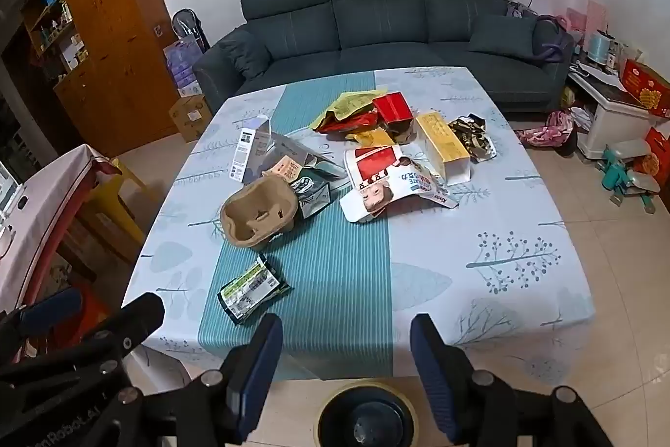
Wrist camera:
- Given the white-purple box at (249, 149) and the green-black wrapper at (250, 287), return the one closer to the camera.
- That's the green-black wrapper.
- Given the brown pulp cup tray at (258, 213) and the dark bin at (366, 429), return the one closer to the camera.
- That's the brown pulp cup tray.
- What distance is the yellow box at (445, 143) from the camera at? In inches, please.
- Somewhere near 14.7 inches.
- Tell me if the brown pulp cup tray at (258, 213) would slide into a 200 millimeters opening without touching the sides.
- Yep
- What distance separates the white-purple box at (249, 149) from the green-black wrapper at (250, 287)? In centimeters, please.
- Close to 21.8 centimeters.
